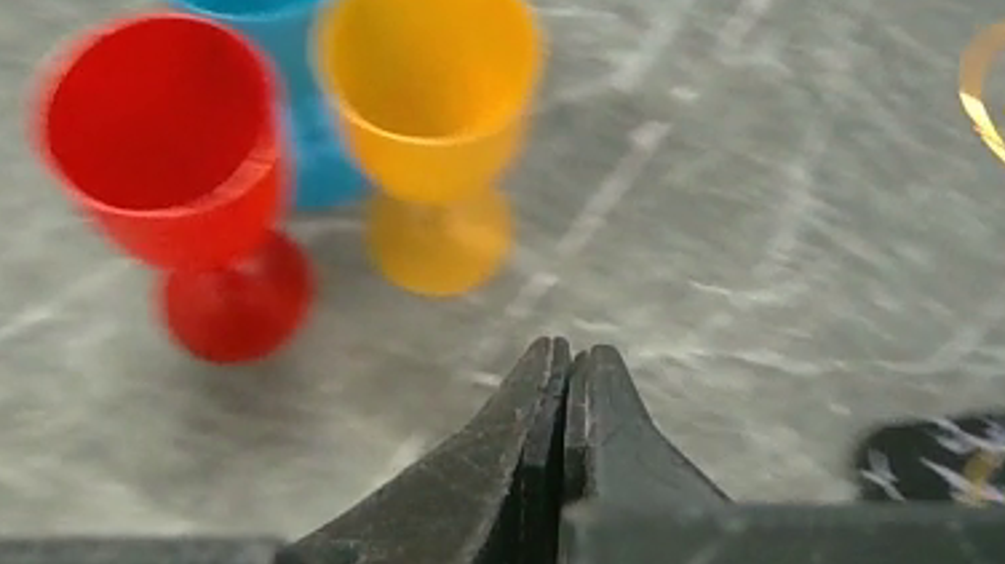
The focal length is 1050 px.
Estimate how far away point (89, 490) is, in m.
0.468
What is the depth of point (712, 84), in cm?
60.4
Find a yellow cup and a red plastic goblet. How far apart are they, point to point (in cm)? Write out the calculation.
Yellow cup: at (426, 57), depth ≈ 45.1 cm
Red plastic goblet: at (159, 134), depth ≈ 42.0 cm
Offset across the image ≈ 10.8 cm
Depth offset = 45.1 − 42.0 = 3.1 cm
Total distance = √(offset across the image² + depth offset²) = √(10.8² + 3.1²) = 11.2 cm
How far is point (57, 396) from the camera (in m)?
0.482
